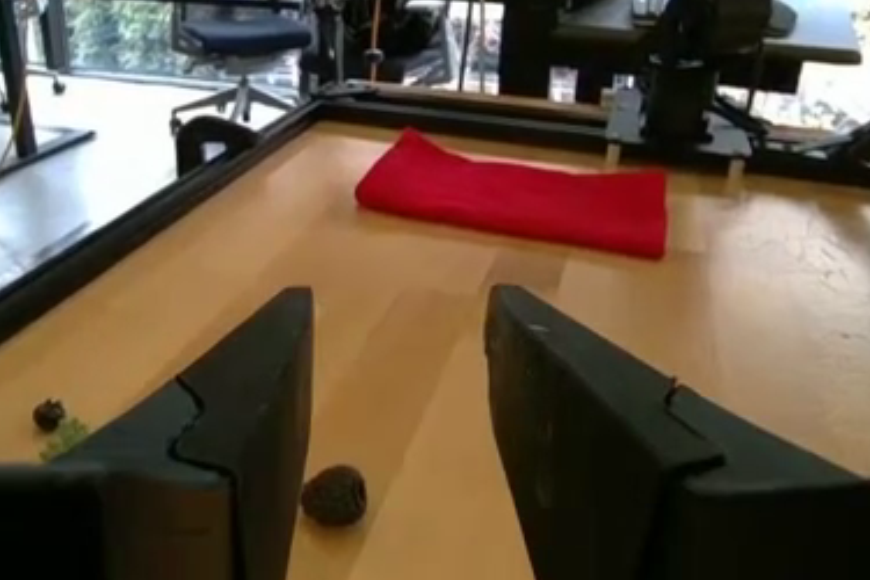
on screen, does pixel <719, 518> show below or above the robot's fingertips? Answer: below
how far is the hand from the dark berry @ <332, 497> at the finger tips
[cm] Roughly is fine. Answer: 24 cm
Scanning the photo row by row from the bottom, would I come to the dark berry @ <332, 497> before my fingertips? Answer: yes
